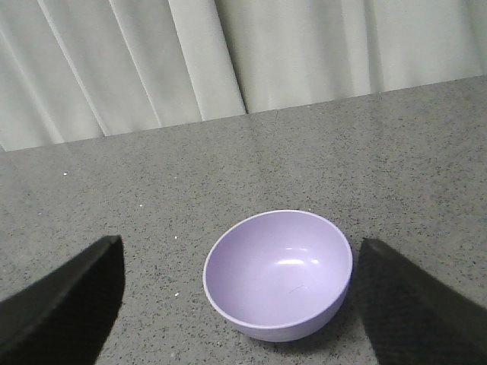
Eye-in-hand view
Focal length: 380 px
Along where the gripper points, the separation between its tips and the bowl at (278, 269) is 22 cm.
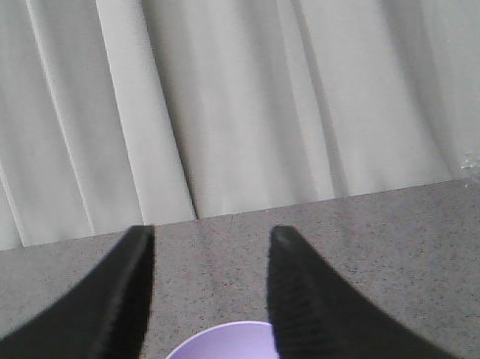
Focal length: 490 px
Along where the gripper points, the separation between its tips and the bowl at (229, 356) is 23 cm.
